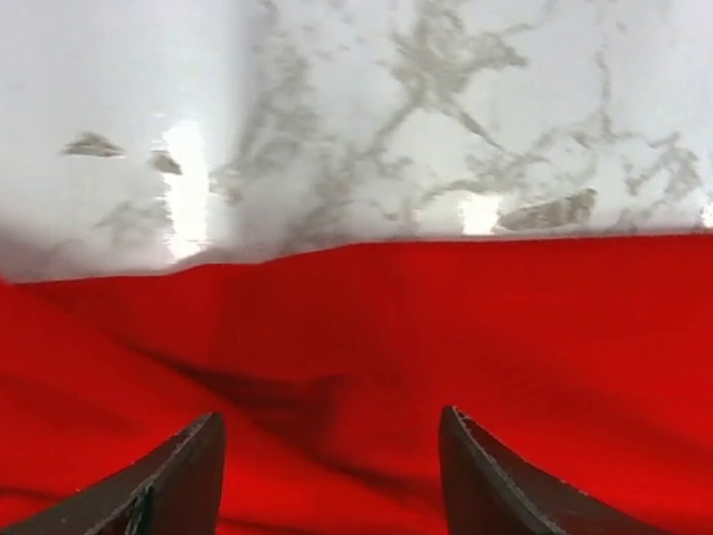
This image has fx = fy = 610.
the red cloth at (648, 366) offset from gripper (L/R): Right by 9.6 cm.
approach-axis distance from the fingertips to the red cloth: 3.2 cm.
